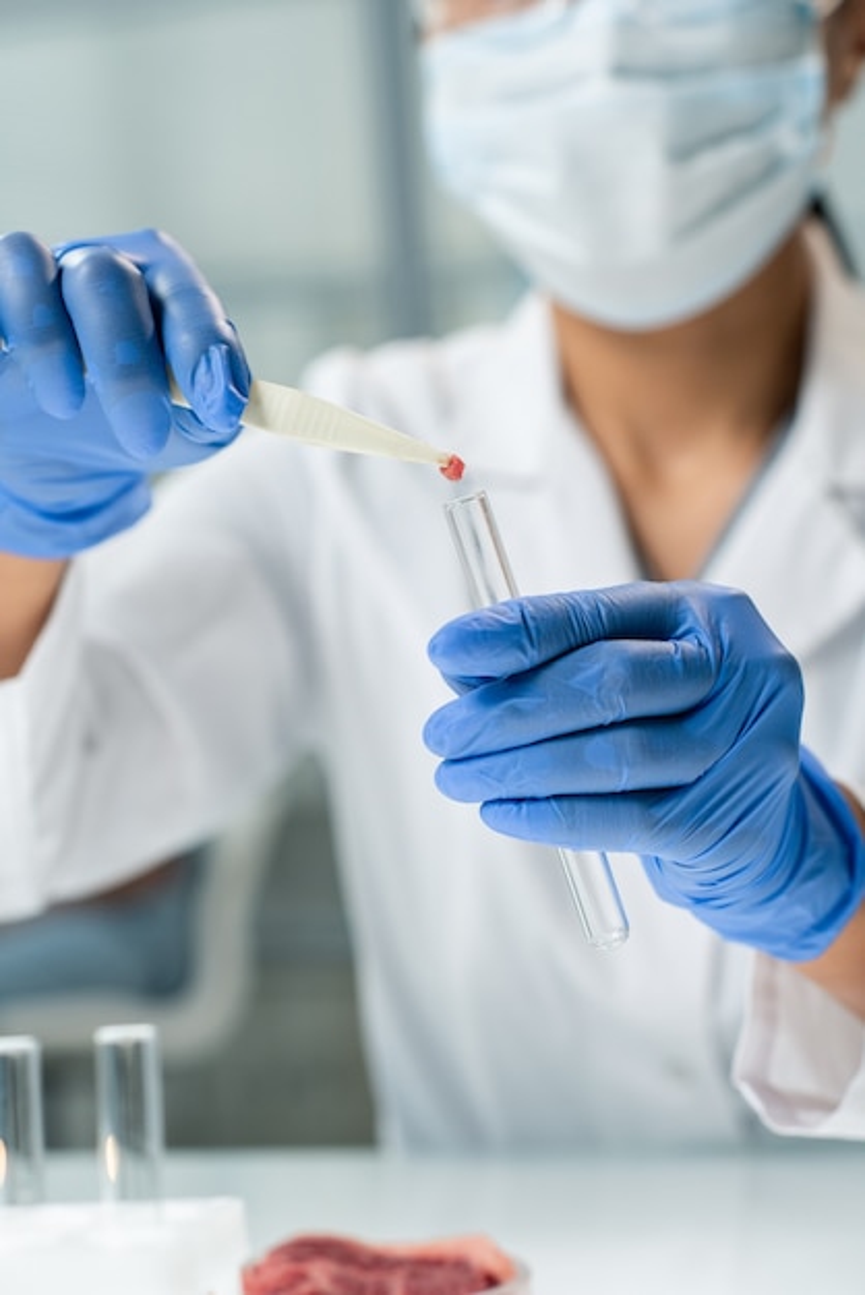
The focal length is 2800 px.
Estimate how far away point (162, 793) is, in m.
1.115
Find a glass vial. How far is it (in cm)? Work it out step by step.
Location: (495, 590)
Edge pixels: (466, 495), (611, 946)
Size in pixels = sqrt((611 - 466)^2 + (946 - 495)^2) = 474 px
Real size: about 14.2 cm
Depth = focal length * real size / size in pixels = 2800 * 14.2 / 474 = 83.9 cm
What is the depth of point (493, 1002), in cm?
113.9
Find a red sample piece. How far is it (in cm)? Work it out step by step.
Location: (379, 1269)
Edge pixels: (245, 1273), (512, 1265)
Size in pixels = sqrt((512 - 245)^2 + (1273 - 1265)^2) = 267 px
Real size: about 8.3 cm
Depth = focal length * real size / size in pixels = 2800 * 8.3 / 267 = 87.0 cm
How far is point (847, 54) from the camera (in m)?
1.178
